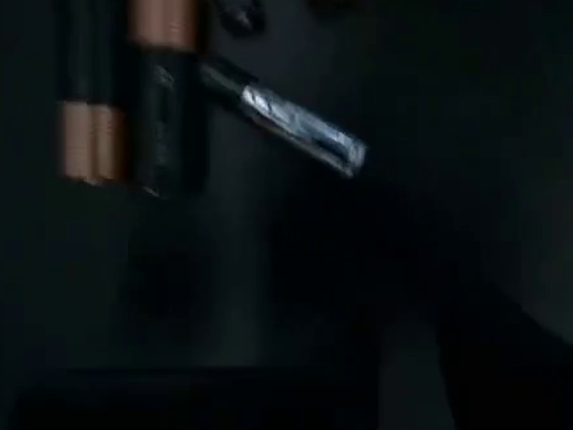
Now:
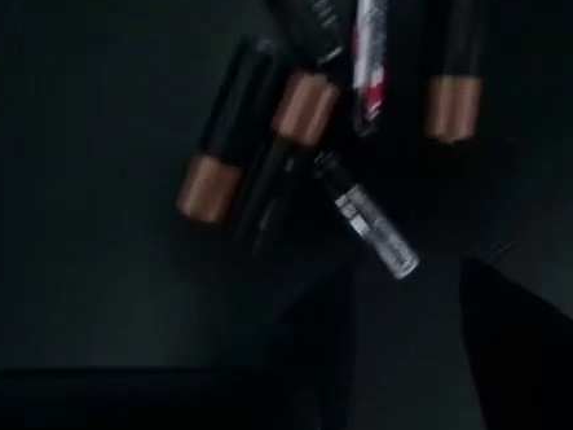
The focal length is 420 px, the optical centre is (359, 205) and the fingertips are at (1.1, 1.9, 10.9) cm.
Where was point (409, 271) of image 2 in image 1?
[357, 165]
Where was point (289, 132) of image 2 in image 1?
[152, 40]
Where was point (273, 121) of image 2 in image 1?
[129, 35]
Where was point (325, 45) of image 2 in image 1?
out of view
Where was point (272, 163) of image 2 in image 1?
[149, 85]
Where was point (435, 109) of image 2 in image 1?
out of view
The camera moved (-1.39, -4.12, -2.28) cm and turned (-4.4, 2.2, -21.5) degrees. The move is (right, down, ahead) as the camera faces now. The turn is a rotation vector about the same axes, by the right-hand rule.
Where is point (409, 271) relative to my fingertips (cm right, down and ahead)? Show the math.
Match in image 1: (357, 165)
Lens distortion: small
Without the rotation = (357, 165) rotated by (4.4, -2.2, 21.5) degrees = (362, 132)
Disparity in y = 132 - 271 = -139 px
Pixels from centre = 132 - 205 = -73 px
Depth = (focal length · move down - pixels from centre · move ahead) / disparity = (420 · (-4.12) - (-73) · (-2.28)) / (-139) = (-1730.4 - 166.44) / (-139) = -1896.84 / (-139) = 13.6 cm
Right of the camera = (x - centre x) · depth / focal length = (409 - 359) · 13.6 / 420 = 1.6 cm
Down from the camera = (y - centre y) · depth / focal length = (271 - 205) · 13.6 / 420 = 2.1 cm
From the fingertips = (right, down, depth) - fingertips = (1.6, 2.1, 13.6) - (1.1, 1.9, 10.9) = (0.5, 0.2, 2.7) cm
Between the fingers? no
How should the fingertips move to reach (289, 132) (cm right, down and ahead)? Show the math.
Match in image 1: (152, 40)
Lens distortion: small
Without the rotation = (152, 40) rotated by (4.4, -2.2, 21.5) degrees = (209, -73)
Disparity in y = -73 - 132 = -205 px
Pixels from centre = -73 - 205 = -278 px
Depth = (focal length · move down - pixels from centre · move ahead) / disparity = (420 · (-4.12) - (-278) · (-2.28)) / (-205) = (-1730.4 - 633.84) / (-205) = -2364.24 / (-205) = 11.5 cm
Right of the camera = (x - centre x) · depth / focal length = (289 - 359) · 11.5 / 420 = -1.9 cm
Down from the camera = (y - centre y) · depth / focal length = (132 - 205) · 11.5 / 420 = -2.0 cm
From the fingertips = (right, down, depth) - fingertips = (-1.9, -2.0, 11.5) - (1.1, 1.9, 10.9) = (-3.0, -3.9, 0.6) cm
Between the fingers? no
